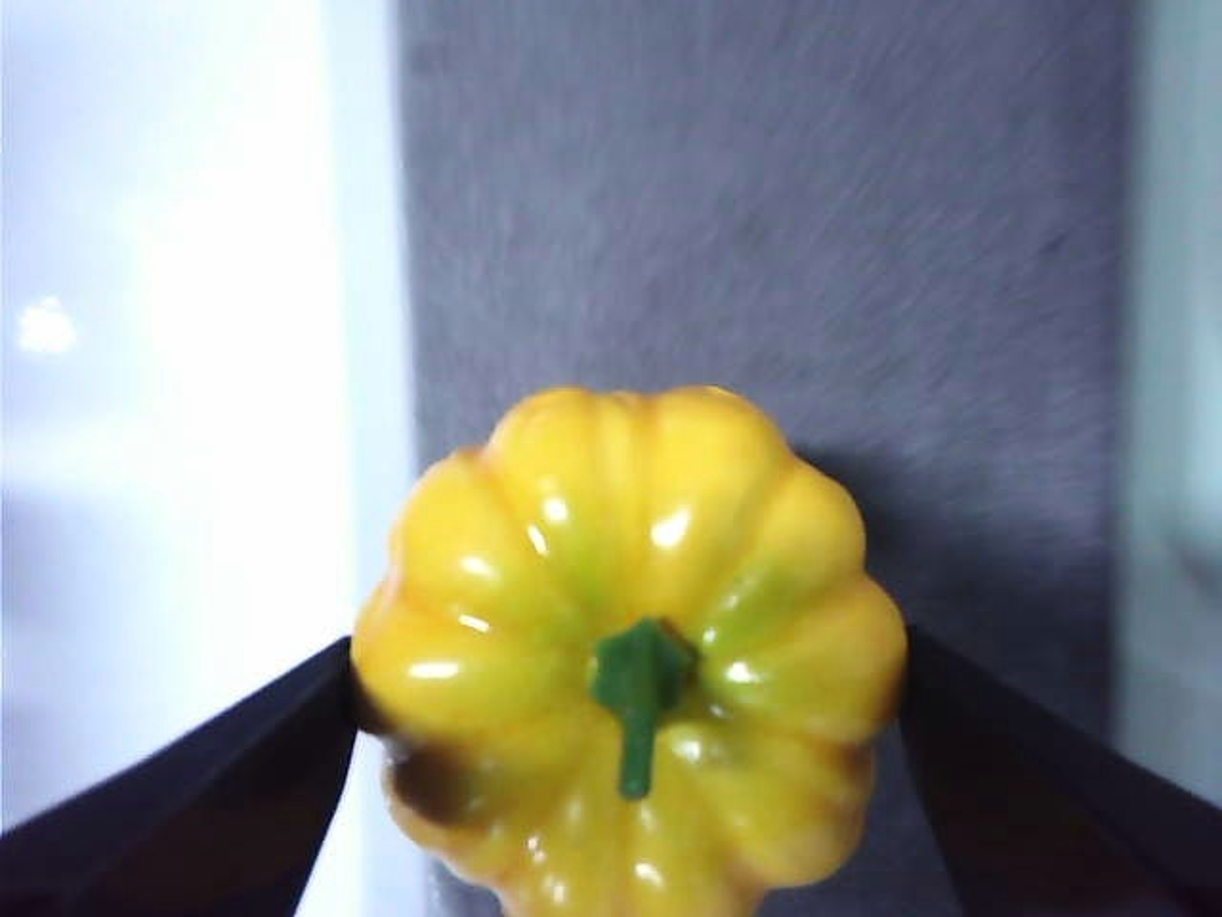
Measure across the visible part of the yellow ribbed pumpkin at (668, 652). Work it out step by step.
Physical span ≈ 6.7 cm
Opposite edges: (354, 652), (904, 652)
Apparent span = 904 − 354 = 550 px
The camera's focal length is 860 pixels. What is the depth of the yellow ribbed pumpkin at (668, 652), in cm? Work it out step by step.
Depth = focal length × physical span / apparent span = 860 × 6.7 / 550 = 10.5 cm
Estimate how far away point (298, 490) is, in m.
0.205
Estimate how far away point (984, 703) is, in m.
0.097
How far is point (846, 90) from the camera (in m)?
0.188
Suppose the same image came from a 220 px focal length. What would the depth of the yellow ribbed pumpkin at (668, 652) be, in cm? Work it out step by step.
Depth = focal length × physical span / apparent span = 220 × 6.7 / 550 = 2.7 cm
